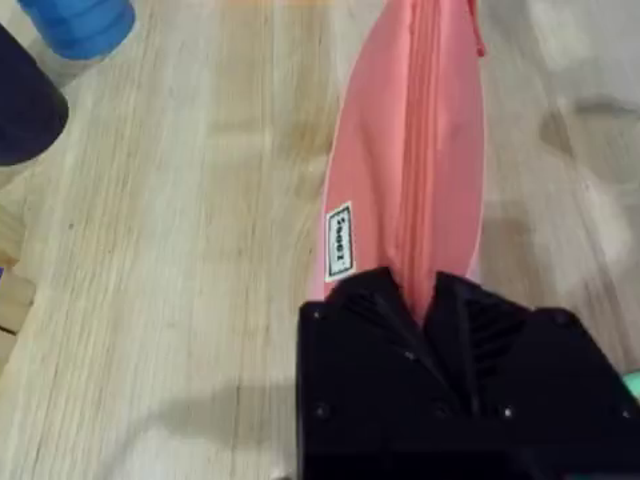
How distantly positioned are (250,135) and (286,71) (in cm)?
5.9

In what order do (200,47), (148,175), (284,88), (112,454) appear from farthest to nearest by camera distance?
(200,47)
(284,88)
(148,175)
(112,454)

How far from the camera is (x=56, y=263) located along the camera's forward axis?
0.294 m

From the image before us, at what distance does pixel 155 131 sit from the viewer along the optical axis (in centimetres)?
33.4

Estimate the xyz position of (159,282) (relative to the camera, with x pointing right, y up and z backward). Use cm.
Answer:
(-9.6, -2.5, -28.4)

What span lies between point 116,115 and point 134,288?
13.8 cm

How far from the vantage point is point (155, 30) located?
14.88 inches

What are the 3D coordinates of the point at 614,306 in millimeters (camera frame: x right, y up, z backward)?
(151, -34, -261)

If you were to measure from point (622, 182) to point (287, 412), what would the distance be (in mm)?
230

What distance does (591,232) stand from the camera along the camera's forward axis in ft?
0.914

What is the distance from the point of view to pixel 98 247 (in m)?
0.297

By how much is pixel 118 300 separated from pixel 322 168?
0.149 meters

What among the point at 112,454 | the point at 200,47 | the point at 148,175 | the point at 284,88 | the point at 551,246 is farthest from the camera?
the point at 200,47

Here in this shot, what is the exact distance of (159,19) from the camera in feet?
1.256

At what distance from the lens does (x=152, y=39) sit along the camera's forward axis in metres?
0.374

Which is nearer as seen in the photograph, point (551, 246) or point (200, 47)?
point (551, 246)

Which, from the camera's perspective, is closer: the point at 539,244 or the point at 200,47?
the point at 539,244

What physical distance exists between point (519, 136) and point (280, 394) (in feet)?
0.693

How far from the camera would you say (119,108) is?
1.133 feet

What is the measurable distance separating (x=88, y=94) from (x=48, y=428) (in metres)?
0.237

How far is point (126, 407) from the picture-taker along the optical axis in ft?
0.832

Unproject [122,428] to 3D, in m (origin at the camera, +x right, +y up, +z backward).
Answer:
(-0.104, -0.100, -0.249)

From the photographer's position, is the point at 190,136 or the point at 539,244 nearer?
the point at 539,244
